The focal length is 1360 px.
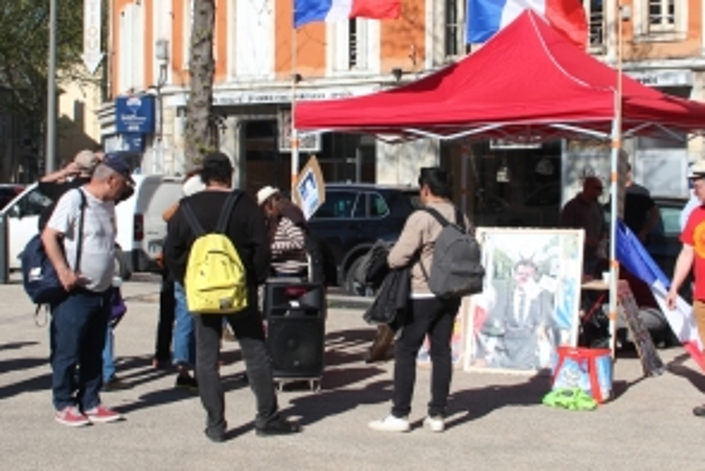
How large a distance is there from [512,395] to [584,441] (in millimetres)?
1807

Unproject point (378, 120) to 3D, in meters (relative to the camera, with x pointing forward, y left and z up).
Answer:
(12.55, -0.24, 1.06)

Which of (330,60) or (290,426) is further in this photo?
(330,60)

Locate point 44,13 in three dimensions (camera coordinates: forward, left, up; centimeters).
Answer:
(4522, 1030, 743)

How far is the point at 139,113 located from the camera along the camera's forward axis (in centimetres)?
3126

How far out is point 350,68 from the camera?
88.5 feet

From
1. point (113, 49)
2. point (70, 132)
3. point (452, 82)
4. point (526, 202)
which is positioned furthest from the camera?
point (70, 132)

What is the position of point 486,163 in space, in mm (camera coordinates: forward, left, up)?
(25539, -2518, 1350)

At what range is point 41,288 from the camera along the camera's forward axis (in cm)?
869

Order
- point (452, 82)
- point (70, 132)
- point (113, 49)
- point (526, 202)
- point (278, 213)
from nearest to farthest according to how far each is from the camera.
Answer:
point (278, 213), point (452, 82), point (526, 202), point (113, 49), point (70, 132)

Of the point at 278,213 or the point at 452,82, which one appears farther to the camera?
the point at 452,82

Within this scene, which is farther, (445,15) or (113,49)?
(113,49)

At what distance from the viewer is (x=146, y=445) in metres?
8.19

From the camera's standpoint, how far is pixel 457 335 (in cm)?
1177

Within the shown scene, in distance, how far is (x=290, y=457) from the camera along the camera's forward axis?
26.0 feet

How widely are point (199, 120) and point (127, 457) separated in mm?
6851

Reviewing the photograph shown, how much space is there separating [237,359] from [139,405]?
2474 mm

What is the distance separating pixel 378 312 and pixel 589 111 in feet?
11.7

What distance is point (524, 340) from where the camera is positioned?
11.5 meters

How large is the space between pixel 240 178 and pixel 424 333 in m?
20.3

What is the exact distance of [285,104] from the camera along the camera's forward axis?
2786cm

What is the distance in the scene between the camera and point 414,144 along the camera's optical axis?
26.2 metres

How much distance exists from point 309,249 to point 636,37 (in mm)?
14888
